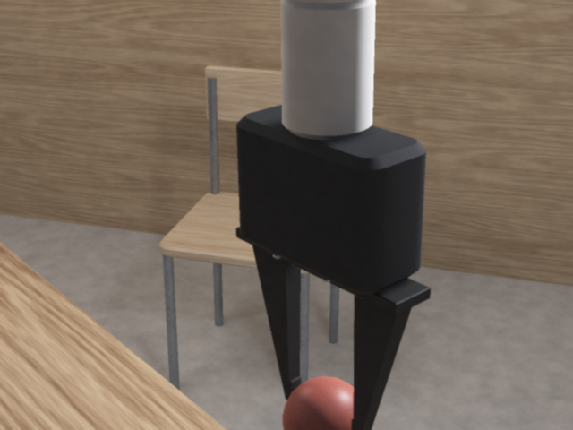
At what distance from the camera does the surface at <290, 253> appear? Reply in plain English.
Relative to the camera, the surface at <290, 253> sits at a depth of 0.428 m.
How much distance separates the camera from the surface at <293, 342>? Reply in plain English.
The range from the camera to the surface at <293, 342> is 0.482 m.
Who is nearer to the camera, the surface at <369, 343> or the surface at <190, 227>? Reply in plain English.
Of the two, the surface at <369, 343> and the surface at <190, 227>, the one nearest the camera is the surface at <369, 343>.
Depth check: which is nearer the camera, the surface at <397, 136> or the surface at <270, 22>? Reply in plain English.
Between the surface at <270, 22> and the surface at <397, 136>, the nearer to the camera turns out to be the surface at <397, 136>.
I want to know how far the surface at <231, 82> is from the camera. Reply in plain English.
From the lens, the surface at <231, 82> is about 2.649 m away.
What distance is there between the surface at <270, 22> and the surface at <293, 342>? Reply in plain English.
Measured point to point, the surface at <270, 22> and the surface at <293, 342> are 2.785 m apart.
